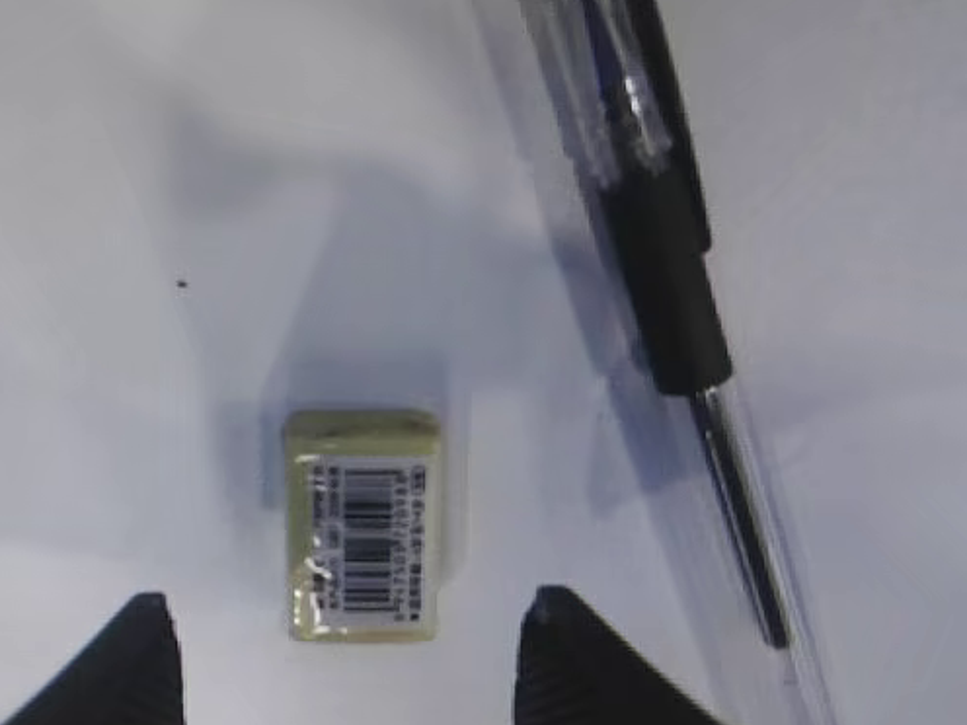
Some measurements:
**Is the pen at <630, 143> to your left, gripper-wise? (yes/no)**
No.

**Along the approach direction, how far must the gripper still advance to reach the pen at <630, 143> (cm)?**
2.1 centimeters.

